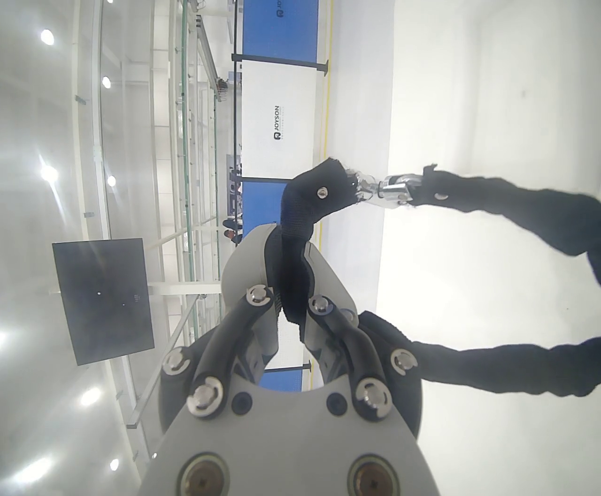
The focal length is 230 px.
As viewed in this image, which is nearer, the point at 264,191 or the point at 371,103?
the point at 371,103

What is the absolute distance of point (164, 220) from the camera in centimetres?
541.3

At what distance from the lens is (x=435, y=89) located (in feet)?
1.257

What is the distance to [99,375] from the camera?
3.504 meters

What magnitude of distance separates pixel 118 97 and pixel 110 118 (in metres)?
0.507

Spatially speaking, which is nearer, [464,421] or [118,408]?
[464,421]

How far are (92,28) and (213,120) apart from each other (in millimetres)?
2943

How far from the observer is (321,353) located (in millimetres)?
88

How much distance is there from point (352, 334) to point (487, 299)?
0.337 metres

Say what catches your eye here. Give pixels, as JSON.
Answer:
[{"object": "silver cylinder", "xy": [393, 189]}, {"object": "cable", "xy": [294, 262]}]

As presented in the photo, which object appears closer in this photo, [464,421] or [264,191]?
[464,421]

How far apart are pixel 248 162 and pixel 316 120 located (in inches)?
43.02

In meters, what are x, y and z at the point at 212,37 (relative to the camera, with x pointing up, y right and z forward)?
(4.951, -1.873, 4.981)

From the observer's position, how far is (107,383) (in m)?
3.533

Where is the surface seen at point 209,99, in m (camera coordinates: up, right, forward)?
(3.809, -2.113, 5.617)

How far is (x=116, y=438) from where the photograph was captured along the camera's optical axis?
3606 millimetres

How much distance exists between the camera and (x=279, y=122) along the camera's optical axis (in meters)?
2.852

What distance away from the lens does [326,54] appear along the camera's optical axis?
9.041 feet
